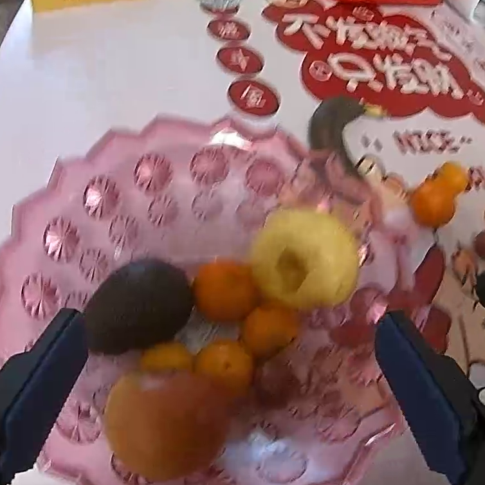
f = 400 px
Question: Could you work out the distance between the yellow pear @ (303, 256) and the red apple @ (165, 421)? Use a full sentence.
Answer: The Euclidean distance from the yellow pear to the red apple measures 4.8 inches.

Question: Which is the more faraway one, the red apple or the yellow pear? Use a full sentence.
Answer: Given the red apple and the yellow pear, the farther one from the lens is the yellow pear.

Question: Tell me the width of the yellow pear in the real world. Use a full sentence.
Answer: The real width of the yellow pear is roughly 2.8 inches.

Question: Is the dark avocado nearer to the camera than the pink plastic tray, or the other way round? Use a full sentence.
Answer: In the comparison between the pink plastic tray and the dark avocado, the closer to the camera is the dark avocado.

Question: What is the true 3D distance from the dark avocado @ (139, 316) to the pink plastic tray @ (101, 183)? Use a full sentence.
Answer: Measured in 3D, the distance from the dark avocado to the pink plastic tray is 4.1 inches.

